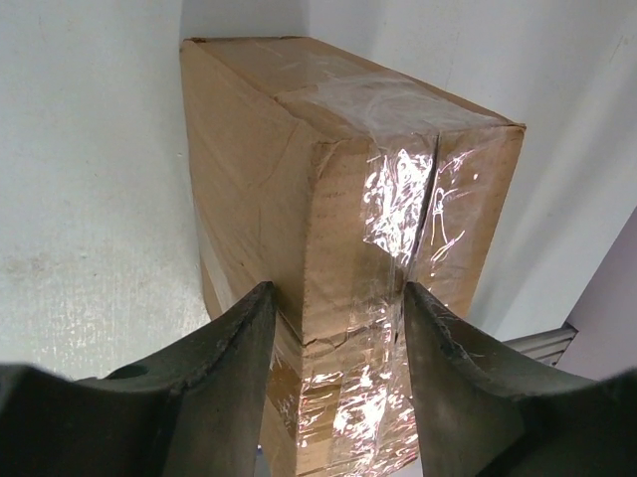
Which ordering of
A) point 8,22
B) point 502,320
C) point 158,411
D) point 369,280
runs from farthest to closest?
point 502,320
point 8,22
point 369,280
point 158,411

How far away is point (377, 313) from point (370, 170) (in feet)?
0.175

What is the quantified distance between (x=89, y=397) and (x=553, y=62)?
16.82 inches

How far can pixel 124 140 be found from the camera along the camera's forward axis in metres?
0.244

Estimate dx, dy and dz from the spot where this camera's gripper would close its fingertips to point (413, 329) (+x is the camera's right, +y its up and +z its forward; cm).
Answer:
(2.0, -0.8, -2.7)

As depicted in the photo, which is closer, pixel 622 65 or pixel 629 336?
pixel 622 65

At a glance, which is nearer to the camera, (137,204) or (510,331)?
(137,204)

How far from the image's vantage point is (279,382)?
0.162 m

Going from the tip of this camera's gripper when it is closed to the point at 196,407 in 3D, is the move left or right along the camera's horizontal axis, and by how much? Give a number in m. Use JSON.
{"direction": "left", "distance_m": 0.027}

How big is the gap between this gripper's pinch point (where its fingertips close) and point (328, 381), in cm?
3.2

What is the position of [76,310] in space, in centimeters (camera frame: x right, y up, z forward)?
(-15.5, -4.6, 28.4)

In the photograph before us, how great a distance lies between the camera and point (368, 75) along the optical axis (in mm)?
176

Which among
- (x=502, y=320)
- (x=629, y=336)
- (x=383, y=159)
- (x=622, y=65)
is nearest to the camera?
(x=383, y=159)

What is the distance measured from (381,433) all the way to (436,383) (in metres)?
0.102

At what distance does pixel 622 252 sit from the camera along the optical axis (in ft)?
2.106

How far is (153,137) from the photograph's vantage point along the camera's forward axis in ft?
0.818

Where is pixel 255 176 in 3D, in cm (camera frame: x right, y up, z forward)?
(-2.2, 2.2, 15.6)

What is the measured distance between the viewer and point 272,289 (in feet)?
0.456

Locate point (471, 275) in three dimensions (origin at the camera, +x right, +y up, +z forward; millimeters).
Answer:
(58, -14, 158)

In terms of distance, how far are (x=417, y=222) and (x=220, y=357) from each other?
7.4 centimetres

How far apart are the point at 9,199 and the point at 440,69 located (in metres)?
0.285

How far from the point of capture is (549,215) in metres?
0.487

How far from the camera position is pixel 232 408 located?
9.1 cm

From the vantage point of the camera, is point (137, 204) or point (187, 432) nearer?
point (187, 432)

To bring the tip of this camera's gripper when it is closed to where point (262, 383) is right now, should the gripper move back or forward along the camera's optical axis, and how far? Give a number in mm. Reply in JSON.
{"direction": "back", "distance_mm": 27}

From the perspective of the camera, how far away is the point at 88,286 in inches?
11.00

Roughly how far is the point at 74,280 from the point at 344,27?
9.06 inches
